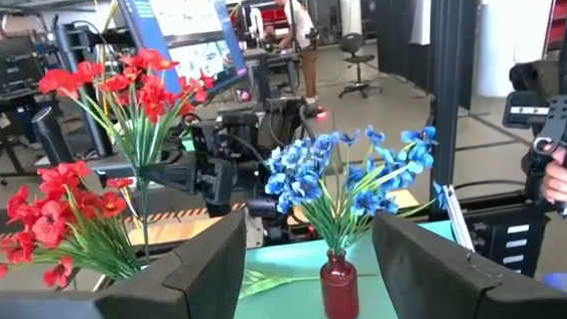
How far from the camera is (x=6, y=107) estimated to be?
126.75 inches

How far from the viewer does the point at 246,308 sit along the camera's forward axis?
57.5cm

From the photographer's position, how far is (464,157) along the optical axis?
2780mm

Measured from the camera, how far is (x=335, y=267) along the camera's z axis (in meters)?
0.499

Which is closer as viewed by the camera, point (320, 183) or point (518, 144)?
point (320, 183)

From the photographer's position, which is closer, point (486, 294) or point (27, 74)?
point (486, 294)

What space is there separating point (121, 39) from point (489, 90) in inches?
160.81

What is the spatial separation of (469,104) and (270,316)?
397.6 centimetres

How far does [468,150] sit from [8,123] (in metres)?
4.643

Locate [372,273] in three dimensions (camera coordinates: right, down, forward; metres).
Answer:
(0.167, 0.215, 0.609)

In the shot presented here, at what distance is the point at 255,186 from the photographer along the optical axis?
0.574 metres

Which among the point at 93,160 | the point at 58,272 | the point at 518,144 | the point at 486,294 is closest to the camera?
the point at 486,294

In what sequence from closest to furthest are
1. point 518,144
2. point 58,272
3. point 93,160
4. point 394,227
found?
point 394,227 < point 58,272 < point 93,160 < point 518,144

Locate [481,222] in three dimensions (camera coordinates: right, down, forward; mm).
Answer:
(436, 140, 711)

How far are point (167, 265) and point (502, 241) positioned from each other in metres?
0.842

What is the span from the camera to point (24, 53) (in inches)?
126.48

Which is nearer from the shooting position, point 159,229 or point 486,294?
point 486,294

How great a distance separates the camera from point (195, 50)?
1.059 meters

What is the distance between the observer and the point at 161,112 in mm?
421

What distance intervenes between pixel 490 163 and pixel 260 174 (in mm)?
2652

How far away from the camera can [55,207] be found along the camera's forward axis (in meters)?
0.350

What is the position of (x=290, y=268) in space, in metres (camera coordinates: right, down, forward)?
(0.014, 0.218, 0.648)

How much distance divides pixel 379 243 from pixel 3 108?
167.12 inches
